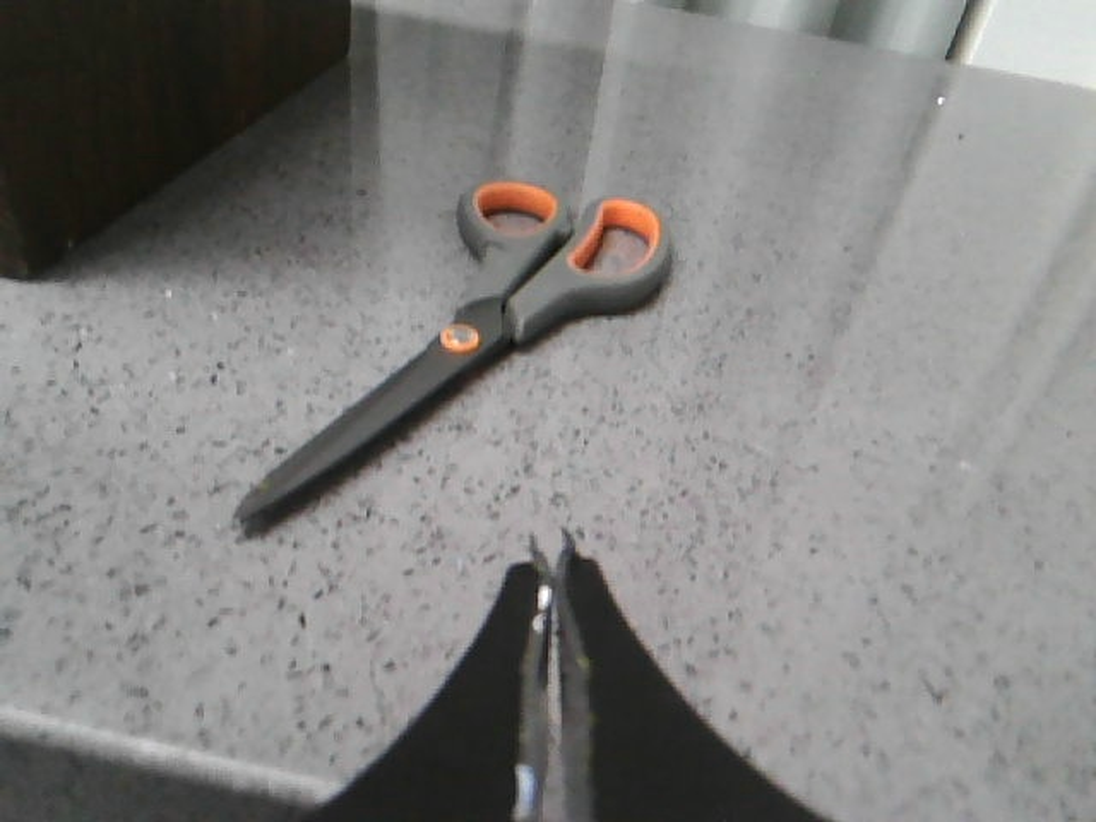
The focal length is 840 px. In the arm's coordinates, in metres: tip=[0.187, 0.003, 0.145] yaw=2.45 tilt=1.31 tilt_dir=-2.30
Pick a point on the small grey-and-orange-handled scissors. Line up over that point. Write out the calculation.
Small grey-and-orange-handled scissors: pixel (480, 326)
Spot straight below the gripper: (536, 763)
Offset right in the picture: about -0.015 m
Offset up in the picture: about 0.120 m
Picture right, in the arm's axes = (cos(yaw), sin(yaw)) = (cos(2.45), sin(2.45)) = (-0.770, 0.638)
Picture up, in the arm's axes = (-sin(yaw), cos(yaw)) = (-0.638, -0.770)
Move = offset right * picture right + offset up * picture up = -0.015 * (-0.770, 0.638) + 0.120 * (-0.638, -0.770) = (-0.065, -0.102) m
New position = tip + move = (0.187, 0.003) + (-0.065, -0.102) = (0.122, -0.099) m
Length of the move = sqrt((-0.065)^2 + (-0.102)^2) = 0.121 m
Already lined up (within 0.02 m)? 0.121 >= 0.02, so no
